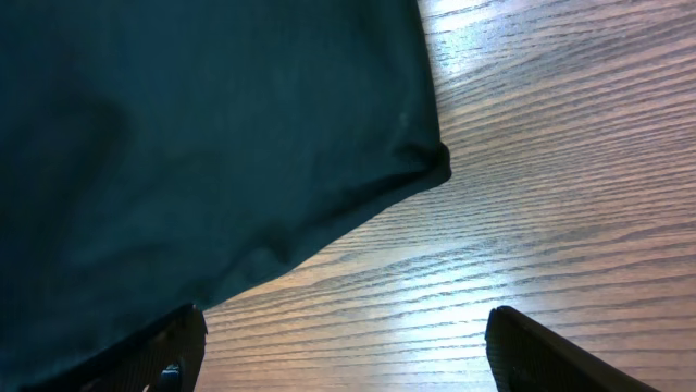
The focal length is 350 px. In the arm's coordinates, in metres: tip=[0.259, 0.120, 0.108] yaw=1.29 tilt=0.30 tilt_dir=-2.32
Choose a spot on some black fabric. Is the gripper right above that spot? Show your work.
Black fabric: at (219, 123)
Where the gripper would land: (400, 198)
Gap right in the image ≈ -0.111 m
Gap up in the image ≈ 0.040 m
Image right, in the arm's axes = (cos(yaw), sin(yaw)) = (cos(1.29), sin(1.29)) = (0.277, 0.961)
Image up, in the arm's axes = (-sin(yaw), cos(yaw)) = (-0.961, 0.277)
Move = gap right · image right + gap up · image up = -0.111 · (0.277, 0.961) + 0.040 · (-0.961, 0.277) = (-0.069, -0.096) m
Goal = tip + move = (0.259, 0.120) + (-0.069, -0.096) = (0.190, 0.024) m
Length of the move = √((-0.069)² + (-0.096)²) = 0.118 m
Lined up (within 0.02 m)? 0.118 ≥ 0.02, so no
